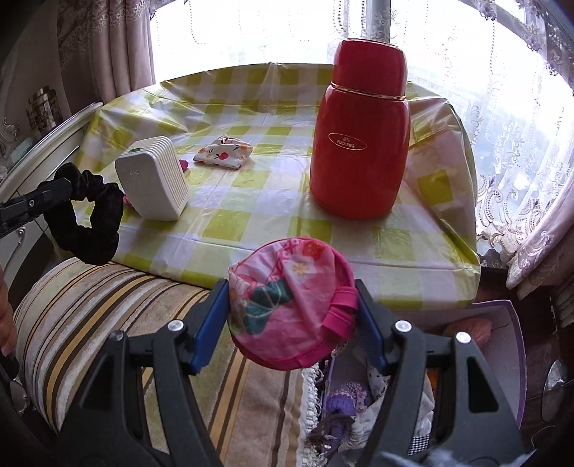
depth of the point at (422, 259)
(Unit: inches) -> 9.7 inches
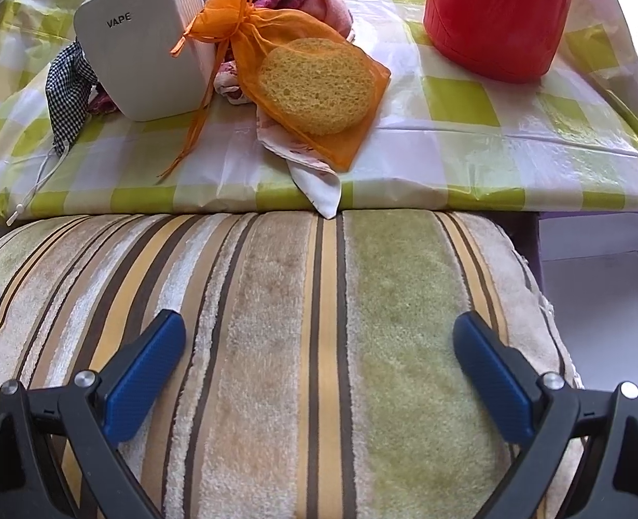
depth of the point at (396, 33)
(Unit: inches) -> 9.8 inches
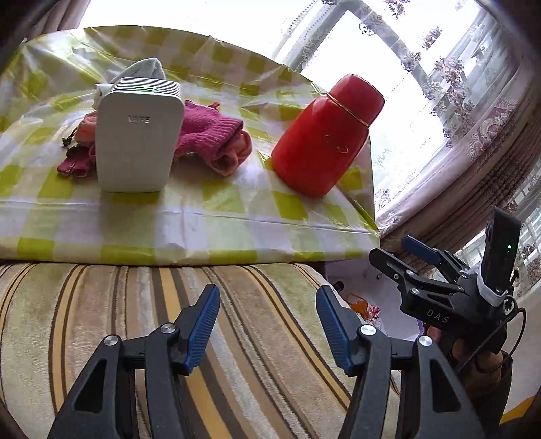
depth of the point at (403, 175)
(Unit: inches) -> 41.7 inches
